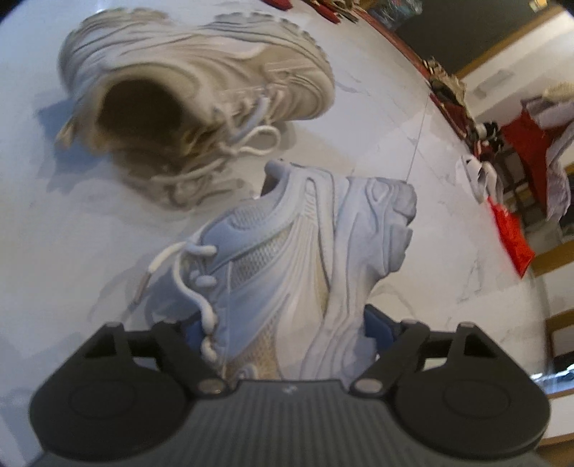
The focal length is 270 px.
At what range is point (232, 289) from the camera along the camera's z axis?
11.6 cm

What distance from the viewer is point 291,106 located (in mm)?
207

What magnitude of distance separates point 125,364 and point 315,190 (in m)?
0.115

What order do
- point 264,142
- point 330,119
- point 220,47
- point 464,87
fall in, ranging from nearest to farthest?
1. point 220,47
2. point 264,142
3. point 330,119
4. point 464,87

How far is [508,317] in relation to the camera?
0.565 meters

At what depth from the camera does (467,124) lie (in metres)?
0.931

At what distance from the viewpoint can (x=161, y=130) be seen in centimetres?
16.0

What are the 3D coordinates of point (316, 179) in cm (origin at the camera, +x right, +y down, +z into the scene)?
(1.5, -3.5, 13.9)

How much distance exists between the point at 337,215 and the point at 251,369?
85 millimetres

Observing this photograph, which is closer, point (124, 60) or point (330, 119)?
point (124, 60)

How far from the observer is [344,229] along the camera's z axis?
0.133 meters

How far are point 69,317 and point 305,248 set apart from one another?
142 mm

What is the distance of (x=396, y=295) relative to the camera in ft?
0.910

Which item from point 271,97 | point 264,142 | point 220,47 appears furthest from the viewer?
point 264,142

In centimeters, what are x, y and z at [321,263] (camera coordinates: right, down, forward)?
(1.6, 0.8, 12.4)

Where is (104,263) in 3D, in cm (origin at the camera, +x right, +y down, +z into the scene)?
(-11.3, 1.1, 13.7)

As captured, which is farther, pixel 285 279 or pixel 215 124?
pixel 215 124

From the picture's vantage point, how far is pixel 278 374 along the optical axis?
0.105 meters

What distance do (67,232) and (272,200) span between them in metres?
0.134

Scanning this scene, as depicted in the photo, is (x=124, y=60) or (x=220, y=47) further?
(x=220, y=47)

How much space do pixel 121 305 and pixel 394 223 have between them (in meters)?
0.165

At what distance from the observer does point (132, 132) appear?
0.153 m

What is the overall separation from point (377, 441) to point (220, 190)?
195mm
